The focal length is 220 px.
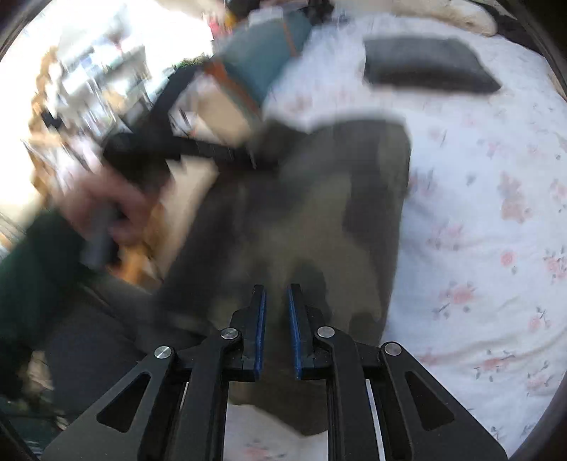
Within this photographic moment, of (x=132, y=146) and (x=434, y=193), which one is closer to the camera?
(x=132, y=146)

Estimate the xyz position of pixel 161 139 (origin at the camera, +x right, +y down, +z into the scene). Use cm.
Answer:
(-7.6, -6.3, 12.0)

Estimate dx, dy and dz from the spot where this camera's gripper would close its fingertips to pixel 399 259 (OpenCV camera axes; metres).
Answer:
(0.134, -0.009, 0.083)

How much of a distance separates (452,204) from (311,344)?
246 mm

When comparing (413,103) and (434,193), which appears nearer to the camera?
(434,193)

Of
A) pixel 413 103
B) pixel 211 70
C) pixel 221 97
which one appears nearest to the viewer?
pixel 413 103

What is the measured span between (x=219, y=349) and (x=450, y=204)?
27.5 centimetres

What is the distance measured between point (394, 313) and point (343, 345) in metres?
0.161

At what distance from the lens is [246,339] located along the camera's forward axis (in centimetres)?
8.0

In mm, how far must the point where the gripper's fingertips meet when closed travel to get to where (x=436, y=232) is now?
198

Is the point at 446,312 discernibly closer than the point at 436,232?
Yes

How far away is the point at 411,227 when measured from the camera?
0.217 m

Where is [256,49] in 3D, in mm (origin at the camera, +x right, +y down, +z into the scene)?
(-42, -405, 350)

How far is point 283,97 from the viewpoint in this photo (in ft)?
1.352

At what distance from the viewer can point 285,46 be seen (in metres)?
0.451

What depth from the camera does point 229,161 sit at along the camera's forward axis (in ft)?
0.491

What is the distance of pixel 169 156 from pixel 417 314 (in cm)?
26.0

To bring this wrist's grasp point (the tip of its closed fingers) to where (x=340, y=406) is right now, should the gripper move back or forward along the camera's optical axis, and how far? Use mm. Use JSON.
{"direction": "back", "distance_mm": 85}

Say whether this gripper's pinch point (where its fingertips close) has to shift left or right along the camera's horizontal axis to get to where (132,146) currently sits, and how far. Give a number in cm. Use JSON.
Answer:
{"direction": "left", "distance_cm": 9.3}

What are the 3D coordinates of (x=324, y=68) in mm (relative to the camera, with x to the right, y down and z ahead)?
(120, -416, 421)

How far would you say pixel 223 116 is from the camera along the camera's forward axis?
710mm

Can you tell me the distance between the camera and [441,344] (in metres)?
0.150

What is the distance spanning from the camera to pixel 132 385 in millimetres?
47

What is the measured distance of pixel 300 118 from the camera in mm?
396

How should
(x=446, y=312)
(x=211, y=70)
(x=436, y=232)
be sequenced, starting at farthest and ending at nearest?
(x=211, y=70), (x=436, y=232), (x=446, y=312)

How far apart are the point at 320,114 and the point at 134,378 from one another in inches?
17.71

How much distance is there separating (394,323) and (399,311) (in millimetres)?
13
